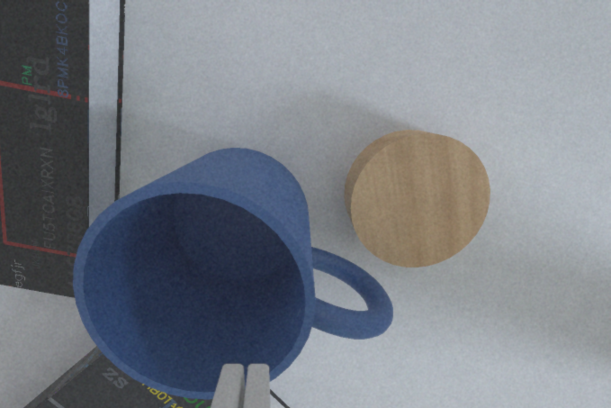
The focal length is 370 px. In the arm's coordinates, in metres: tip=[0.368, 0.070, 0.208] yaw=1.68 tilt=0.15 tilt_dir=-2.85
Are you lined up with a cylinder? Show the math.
Cylinder: at (417, 197)
Spot straight below the gripper: (275, 242)
Gap right in the image ≈ 0.064 m
Gap up in the image ≈ 0.029 m
Image right, in the arm's axes = (cos(yaw), sin(yaw)) = (cos(1.68), sin(1.68)) = (-0.109, 0.994)
Image up, in the arm's axes = (-sin(yaw), cos(yaw)) = (-0.994, -0.109)
Move = gap right * image right + gap up * image up = 0.064 * (-0.109, 0.994) + 0.029 * (-0.994, -0.109) = (-0.036, 0.060) m
Target = tip + move = (0.368, 0.070) + (-0.036, 0.060) = (0.332, 0.130) m
Distance to move = sqrt((-0.036)^2 + 0.060^2) = 0.070 m
Lined up (within 0.02 m)? 0.070 >= 0.02, so no
